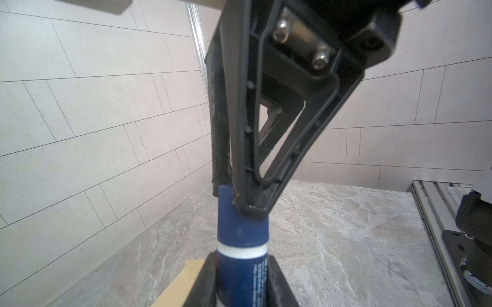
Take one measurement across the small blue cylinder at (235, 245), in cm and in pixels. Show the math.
Physical size ≈ 2.3 cm
Opposite edges: (218, 245), (266, 247)
Size in pixels = √((266 − 218)² + (247 − 245)²) = 48 px
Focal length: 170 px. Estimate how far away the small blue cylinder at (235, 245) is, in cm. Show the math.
Depth = focal length × physical size / size in pixels = 170 × 2.3 / 48 = 8.1 cm
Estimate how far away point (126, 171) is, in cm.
56.2
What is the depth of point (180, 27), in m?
0.679
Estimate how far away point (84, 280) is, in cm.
44.9
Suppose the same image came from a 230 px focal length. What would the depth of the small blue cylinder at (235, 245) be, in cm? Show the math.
Depth = focal length × physical size / size in pixels = 230 × 2.3 / 48 = 11.0 cm
